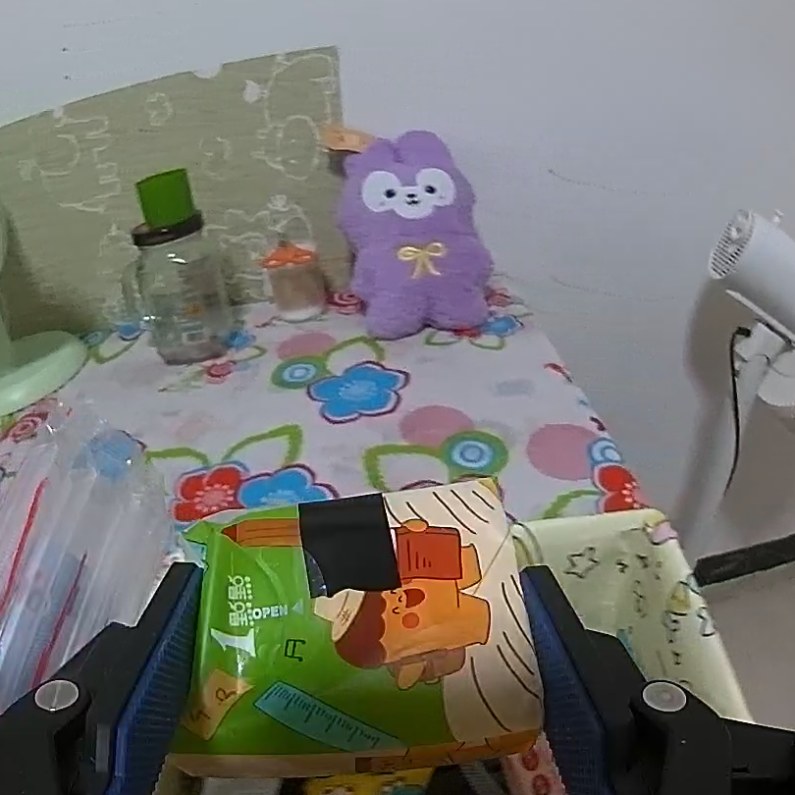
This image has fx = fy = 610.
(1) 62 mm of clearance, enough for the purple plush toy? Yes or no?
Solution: No
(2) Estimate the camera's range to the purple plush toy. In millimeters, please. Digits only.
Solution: 544
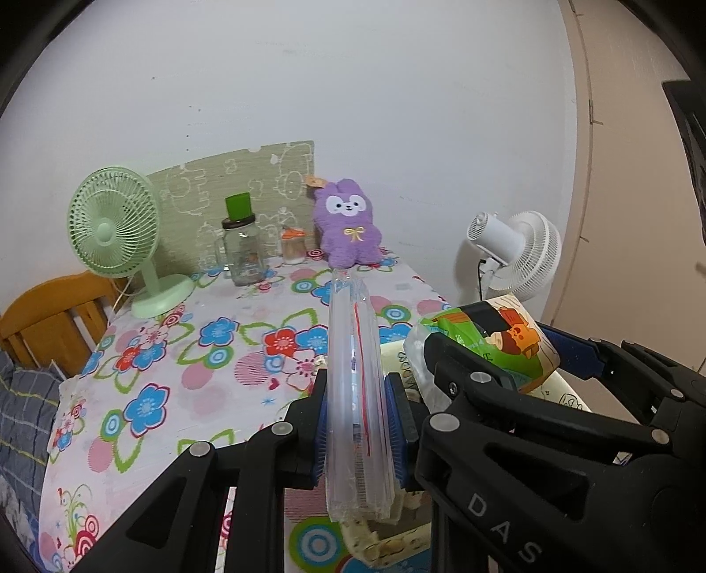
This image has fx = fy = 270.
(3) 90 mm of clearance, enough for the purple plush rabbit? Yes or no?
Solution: No
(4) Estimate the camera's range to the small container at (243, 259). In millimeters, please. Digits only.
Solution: 502
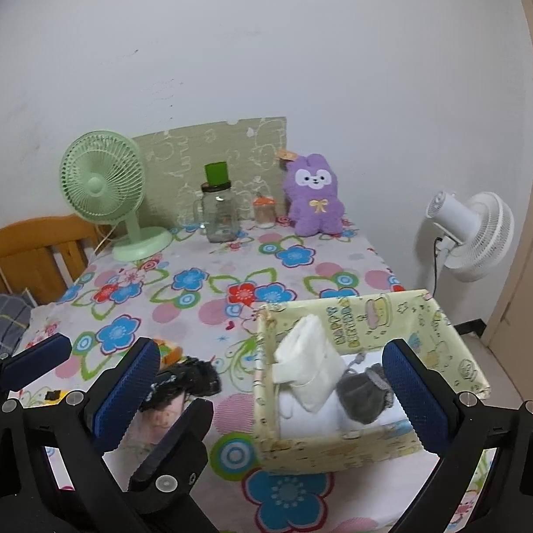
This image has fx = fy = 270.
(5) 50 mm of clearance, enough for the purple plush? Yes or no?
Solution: No
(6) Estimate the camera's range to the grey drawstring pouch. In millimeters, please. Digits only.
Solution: 230
